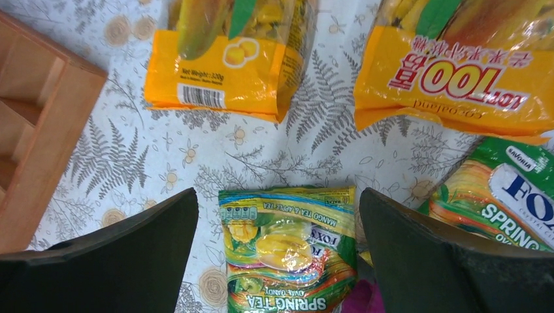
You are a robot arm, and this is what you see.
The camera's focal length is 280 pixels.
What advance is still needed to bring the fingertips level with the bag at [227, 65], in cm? Along where the gripper points, the separation between its tips and the bag at [227, 65] is 13.0 cm.
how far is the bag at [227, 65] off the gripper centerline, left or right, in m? The side offset from the fingertips to the bag at [227, 65] works out to 0.043 m left.
